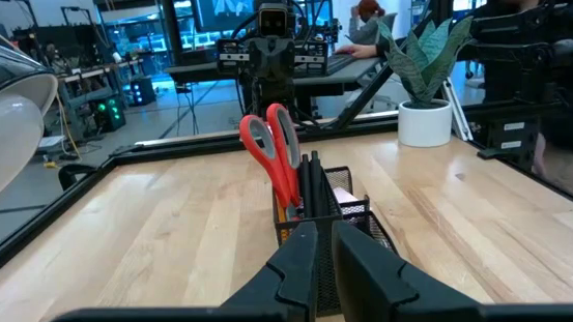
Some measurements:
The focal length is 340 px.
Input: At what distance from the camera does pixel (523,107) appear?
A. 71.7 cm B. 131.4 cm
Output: A.
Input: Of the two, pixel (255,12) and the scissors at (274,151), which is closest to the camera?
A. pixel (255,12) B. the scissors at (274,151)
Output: B.
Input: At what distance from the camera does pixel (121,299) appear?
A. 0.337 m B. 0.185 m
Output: A.
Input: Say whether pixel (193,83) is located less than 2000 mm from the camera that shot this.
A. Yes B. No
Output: A.
